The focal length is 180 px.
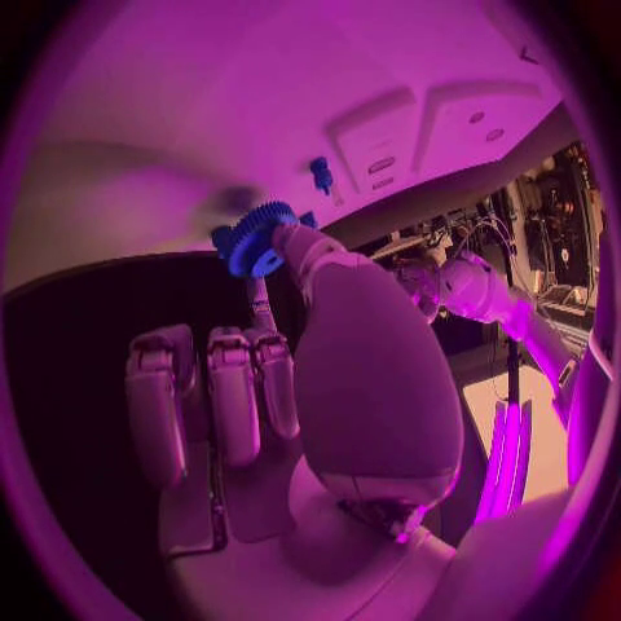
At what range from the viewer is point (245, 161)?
0.087 m

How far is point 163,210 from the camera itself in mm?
88

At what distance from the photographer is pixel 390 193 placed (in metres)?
0.200

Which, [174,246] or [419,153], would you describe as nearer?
[419,153]

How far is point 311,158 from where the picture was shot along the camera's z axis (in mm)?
106

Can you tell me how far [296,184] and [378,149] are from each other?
0.069 metres

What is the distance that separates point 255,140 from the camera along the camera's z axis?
0.246 ft

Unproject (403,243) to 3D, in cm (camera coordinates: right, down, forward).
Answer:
(84.6, -46.7, 135.0)

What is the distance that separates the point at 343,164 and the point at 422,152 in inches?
2.94

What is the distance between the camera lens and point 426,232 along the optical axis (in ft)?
4.024

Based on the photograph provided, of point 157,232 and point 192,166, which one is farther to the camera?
point 157,232

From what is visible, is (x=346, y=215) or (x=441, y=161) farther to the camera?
(x=346, y=215)

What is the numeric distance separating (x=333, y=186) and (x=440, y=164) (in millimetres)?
130

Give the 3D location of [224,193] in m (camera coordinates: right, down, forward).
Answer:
(-0.058, -0.067, 0.107)

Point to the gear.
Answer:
(260,237)

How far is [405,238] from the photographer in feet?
4.402

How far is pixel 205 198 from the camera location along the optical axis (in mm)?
101

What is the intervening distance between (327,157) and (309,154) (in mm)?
16
